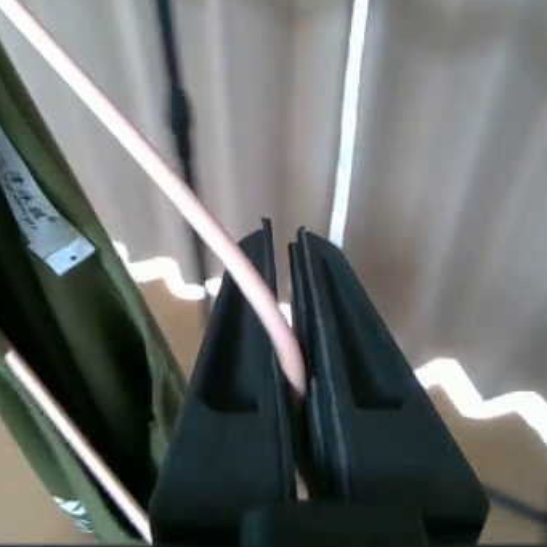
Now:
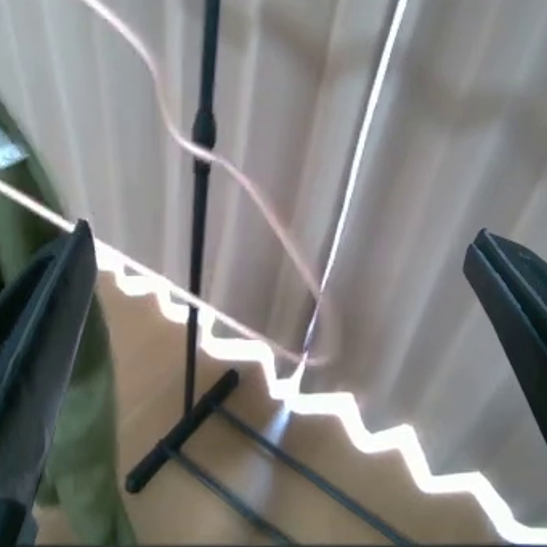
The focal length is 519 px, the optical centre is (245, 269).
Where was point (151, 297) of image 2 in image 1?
[161, 282]
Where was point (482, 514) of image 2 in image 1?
[530, 431]
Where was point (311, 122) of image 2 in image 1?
[294, 75]
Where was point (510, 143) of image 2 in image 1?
[518, 58]
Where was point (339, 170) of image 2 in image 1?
[333, 121]
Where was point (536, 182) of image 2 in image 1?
out of view
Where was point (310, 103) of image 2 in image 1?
[288, 55]
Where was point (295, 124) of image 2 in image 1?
[277, 80]
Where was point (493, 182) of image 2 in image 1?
[504, 103]
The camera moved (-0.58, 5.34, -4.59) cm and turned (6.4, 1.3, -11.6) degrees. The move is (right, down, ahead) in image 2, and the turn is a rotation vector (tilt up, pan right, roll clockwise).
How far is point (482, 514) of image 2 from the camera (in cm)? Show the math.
Same point in image 1: (530, 431)
Lens distortion: small
Without the rotation = (530, 431) rotated by (-6.4, -1.3, 11.6) degrees = (483, 551)
Disparity in y = 551 - 514 = 37 px
Pixels from centre = 551 - 269 = 282 px
Depth = (focal length * move down - pixels from centre * move ahead) / disparity = (519 * 5.34 - 282 * (-4.59)) / 37 = (2771.46 - (-1294.38)) / 37 = 4065.84 / 37 = 109.9 cm
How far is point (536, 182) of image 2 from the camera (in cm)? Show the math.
Same point in image 1: out of view, so can't triangulate
Estimated depth: about 68.2 cm
